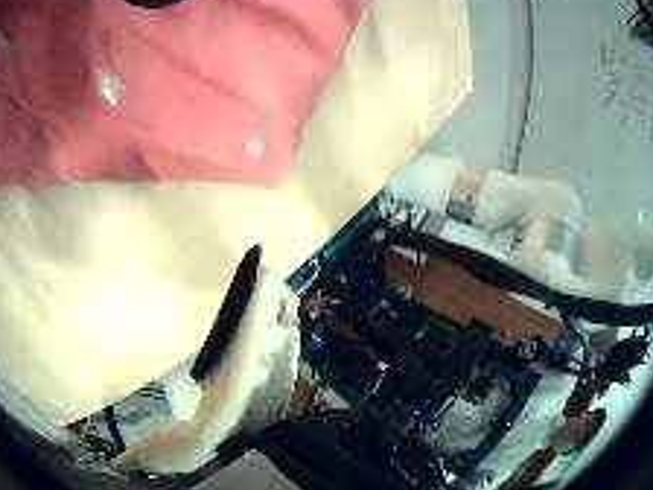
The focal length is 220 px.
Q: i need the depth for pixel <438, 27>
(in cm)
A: 22.2 centimeters
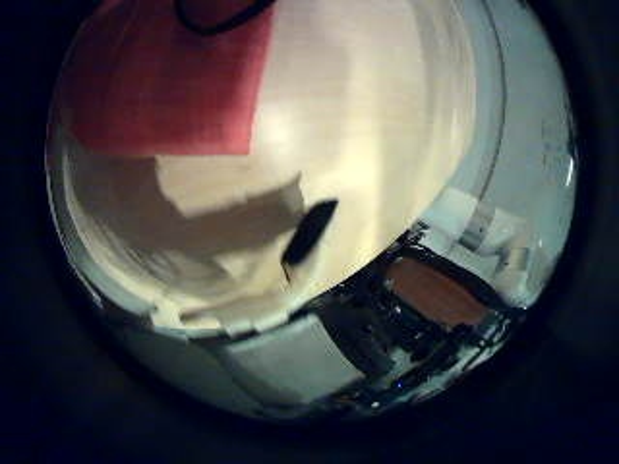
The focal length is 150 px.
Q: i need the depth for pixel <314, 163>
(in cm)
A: 6.4 centimeters
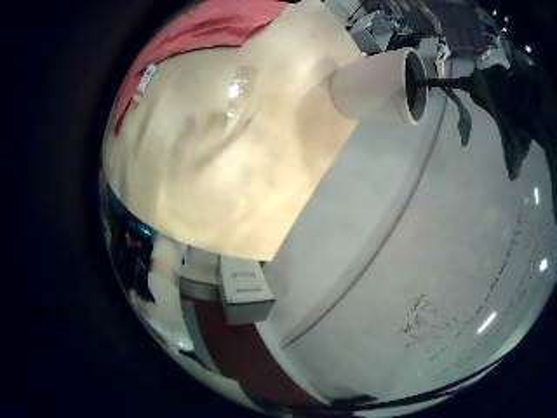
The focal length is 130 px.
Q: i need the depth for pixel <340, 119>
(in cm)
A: 37.5 centimeters
